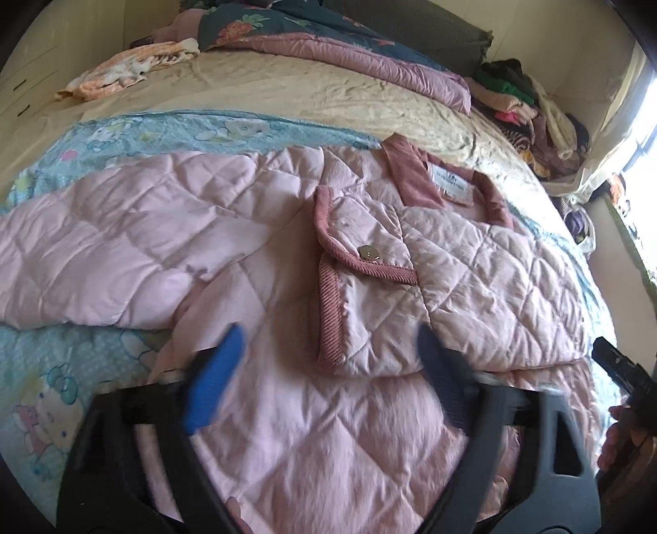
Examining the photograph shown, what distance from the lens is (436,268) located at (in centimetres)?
18.3

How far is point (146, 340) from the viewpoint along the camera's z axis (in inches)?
5.46

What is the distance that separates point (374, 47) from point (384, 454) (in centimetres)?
118.8

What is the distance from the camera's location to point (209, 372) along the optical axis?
74mm

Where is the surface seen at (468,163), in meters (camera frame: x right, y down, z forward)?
(0.324, -0.225, 0.488)

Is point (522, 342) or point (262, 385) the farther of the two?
point (522, 342)

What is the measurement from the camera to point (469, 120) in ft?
2.66

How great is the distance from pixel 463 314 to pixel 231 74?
0.71 m

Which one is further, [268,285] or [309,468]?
[268,285]

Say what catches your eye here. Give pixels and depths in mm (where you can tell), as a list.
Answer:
- pocket (365, 287): 166 mm
- pink quilted jacket (287, 410): 122 mm
- bed (328, 95): 498 mm
- rumpled dark floral quilt (310, 28)
- metal snap (368, 252): 178 mm
- light blue cartoon-print sheet (61, 369)

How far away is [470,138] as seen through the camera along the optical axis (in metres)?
0.65

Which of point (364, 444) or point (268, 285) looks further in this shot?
point (268, 285)

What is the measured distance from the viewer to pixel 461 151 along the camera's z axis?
526 mm

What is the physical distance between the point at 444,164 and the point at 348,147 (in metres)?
0.17

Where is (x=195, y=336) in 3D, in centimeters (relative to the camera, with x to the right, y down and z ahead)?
(-7.7, 4.3, 12.8)

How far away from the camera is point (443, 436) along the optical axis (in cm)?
13.0

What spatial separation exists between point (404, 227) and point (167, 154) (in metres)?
0.24

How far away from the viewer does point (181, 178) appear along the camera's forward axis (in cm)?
19.0
